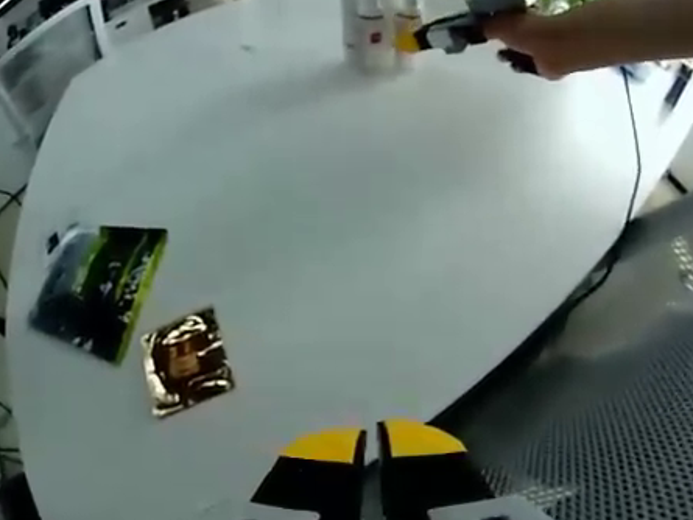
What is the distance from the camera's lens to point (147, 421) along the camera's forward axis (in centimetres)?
17.1

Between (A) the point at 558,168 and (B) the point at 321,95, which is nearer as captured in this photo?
(A) the point at 558,168

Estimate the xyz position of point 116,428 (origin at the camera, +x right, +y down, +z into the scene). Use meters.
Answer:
(-0.165, 0.114, 0.167)

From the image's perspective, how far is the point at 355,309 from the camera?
0.688 feet

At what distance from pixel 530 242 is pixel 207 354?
0.25 metres

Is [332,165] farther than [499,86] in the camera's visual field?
No

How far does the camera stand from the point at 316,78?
378mm

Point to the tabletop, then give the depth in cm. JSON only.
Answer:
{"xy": [341, 210], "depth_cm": 25.3}

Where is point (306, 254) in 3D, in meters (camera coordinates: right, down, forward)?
(-0.029, -0.004, 0.234)

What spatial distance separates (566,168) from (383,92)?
0.22 meters

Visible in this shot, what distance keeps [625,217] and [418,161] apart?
0.22 m

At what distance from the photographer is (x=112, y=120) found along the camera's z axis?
38.5 centimetres

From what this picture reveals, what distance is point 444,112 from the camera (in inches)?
12.88

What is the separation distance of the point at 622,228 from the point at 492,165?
14.7 cm

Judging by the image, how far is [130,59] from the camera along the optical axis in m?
0.56

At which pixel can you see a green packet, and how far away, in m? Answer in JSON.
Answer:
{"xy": [102, 287], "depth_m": 0.223}

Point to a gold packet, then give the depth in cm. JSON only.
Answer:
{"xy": [190, 361], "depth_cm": 19.4}

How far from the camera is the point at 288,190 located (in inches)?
10.57

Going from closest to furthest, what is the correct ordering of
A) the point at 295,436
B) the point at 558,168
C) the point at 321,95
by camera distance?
the point at 295,436 < the point at 558,168 < the point at 321,95

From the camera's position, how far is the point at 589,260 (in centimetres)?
22.0
